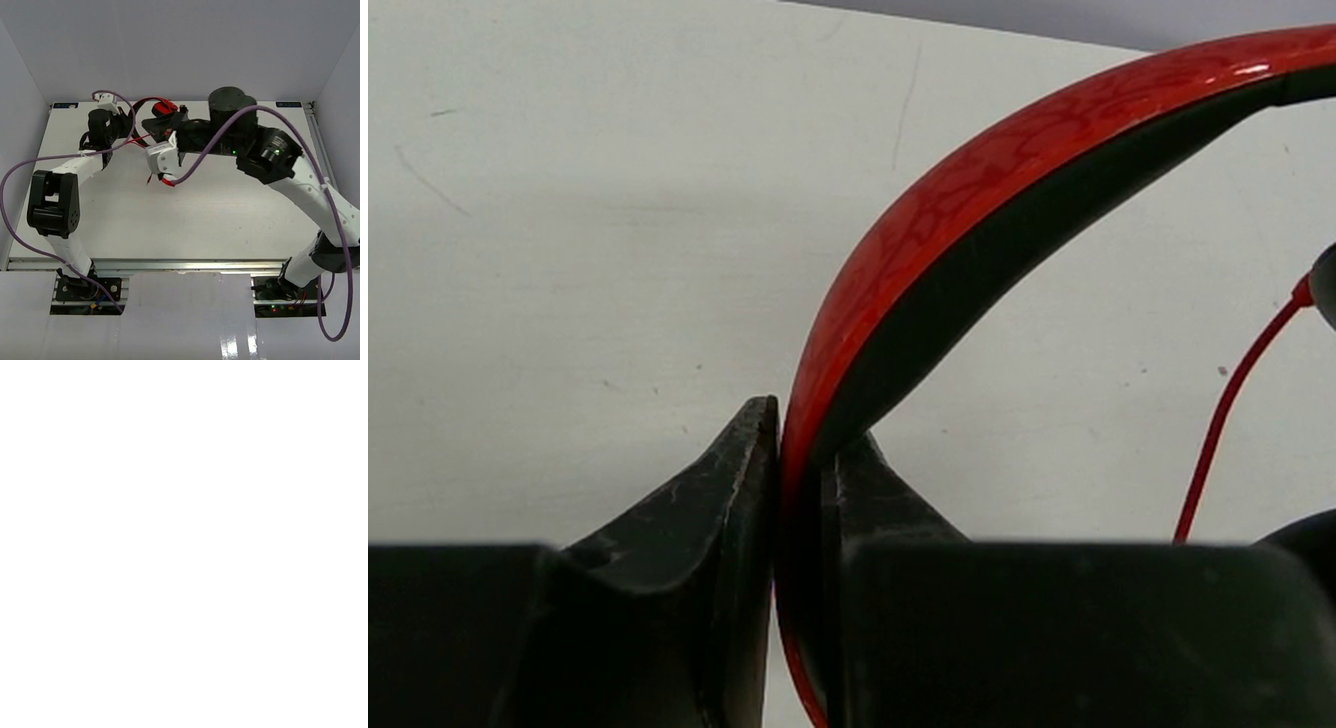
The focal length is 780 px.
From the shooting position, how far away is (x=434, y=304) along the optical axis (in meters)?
0.278

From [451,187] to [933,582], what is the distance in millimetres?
316

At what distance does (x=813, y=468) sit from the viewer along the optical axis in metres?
0.109

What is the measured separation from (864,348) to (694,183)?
0.256 m

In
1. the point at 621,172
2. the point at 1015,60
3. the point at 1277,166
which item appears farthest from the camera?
the point at 1277,166

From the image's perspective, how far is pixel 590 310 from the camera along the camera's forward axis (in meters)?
0.300

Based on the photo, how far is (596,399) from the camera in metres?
0.290

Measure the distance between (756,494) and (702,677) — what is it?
0.038 metres

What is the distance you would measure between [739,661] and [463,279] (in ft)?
0.828

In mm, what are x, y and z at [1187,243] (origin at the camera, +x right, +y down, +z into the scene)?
(194, -70, 448)

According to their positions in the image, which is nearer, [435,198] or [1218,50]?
[1218,50]

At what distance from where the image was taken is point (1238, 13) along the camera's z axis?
490 mm

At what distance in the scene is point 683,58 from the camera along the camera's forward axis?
1.171ft

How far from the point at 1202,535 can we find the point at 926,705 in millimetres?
394

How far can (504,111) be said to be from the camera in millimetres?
313

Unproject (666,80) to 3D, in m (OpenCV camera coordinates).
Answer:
(-0.085, -0.131, 0.349)

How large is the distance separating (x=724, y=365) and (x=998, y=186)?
0.229 m

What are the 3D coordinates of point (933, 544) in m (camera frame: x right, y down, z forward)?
(0.004, 0.008, 0.035)

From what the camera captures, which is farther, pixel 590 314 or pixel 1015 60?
pixel 1015 60

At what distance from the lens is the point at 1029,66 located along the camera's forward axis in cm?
44.7

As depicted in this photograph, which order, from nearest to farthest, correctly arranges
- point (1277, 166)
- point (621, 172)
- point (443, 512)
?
point (443, 512), point (621, 172), point (1277, 166)

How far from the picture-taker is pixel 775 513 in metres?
0.114

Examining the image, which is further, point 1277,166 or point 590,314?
point 1277,166
